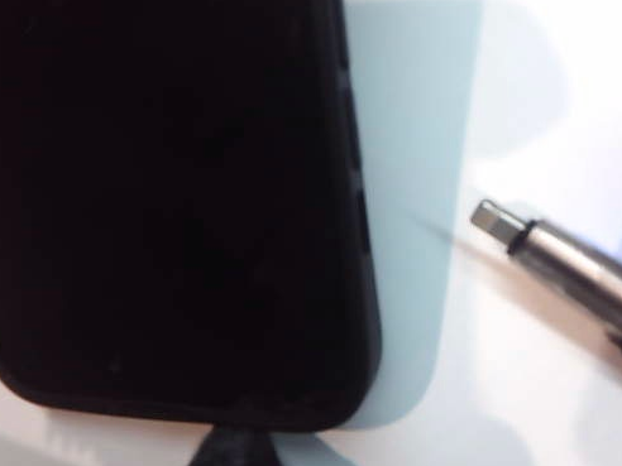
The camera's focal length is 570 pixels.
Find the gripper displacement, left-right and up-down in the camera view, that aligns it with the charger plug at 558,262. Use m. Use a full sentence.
To point right at the charger plug at 558,262, I need to shift 0.046 m right and 0.031 m up.
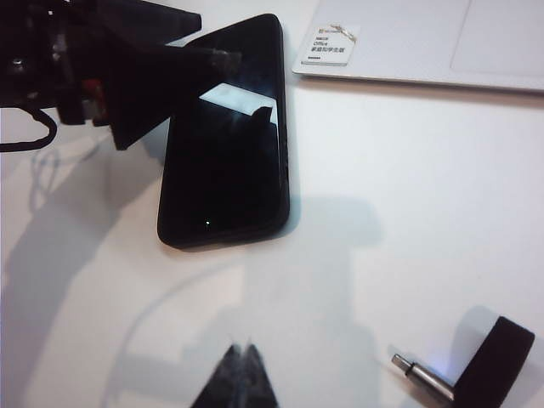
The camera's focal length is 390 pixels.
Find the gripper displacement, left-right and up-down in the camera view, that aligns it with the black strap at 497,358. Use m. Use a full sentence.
To point right at the black strap at 497,358, I need to shift 0.088 m right and 0.040 m down.
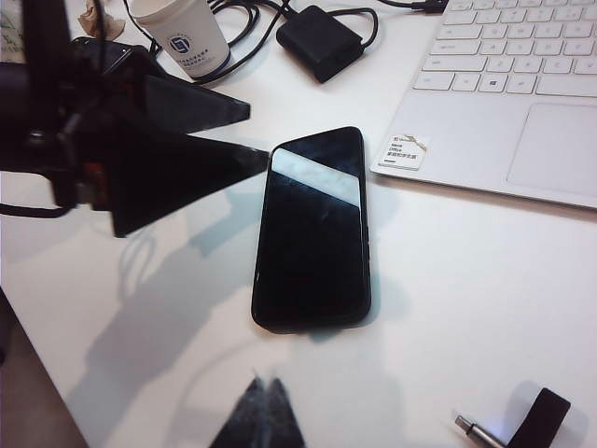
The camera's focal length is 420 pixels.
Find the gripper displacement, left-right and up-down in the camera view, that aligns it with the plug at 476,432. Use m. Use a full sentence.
To point right at the plug at 476,432, I need to shift 0.090 m right and 0.111 m down.
